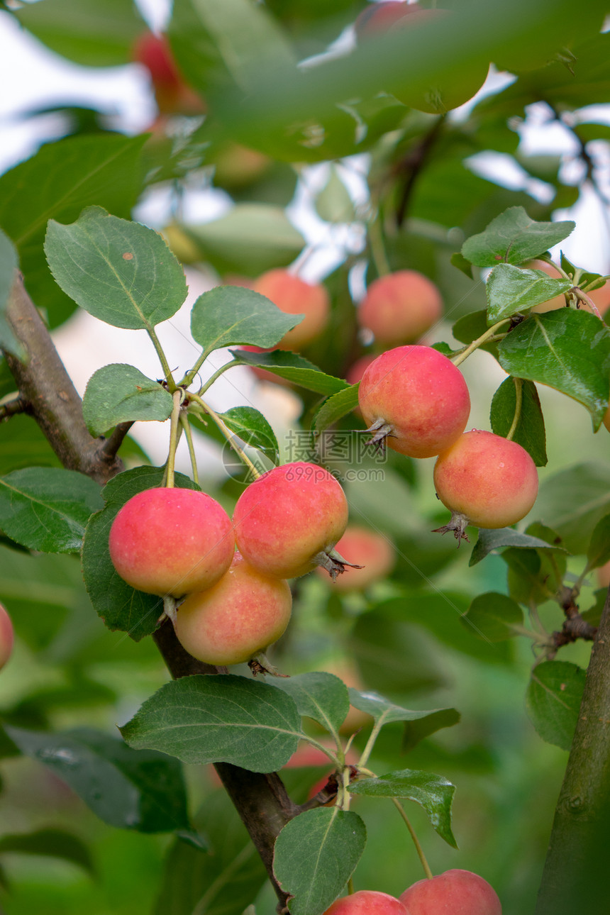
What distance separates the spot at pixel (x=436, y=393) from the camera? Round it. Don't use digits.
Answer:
Twenty-seven centimetres.
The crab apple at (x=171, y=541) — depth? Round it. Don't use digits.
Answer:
Twenty-five centimetres.
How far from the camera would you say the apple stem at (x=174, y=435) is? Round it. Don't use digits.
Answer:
Twenty-seven centimetres.
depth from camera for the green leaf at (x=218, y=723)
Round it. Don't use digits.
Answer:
Twenty-eight centimetres.
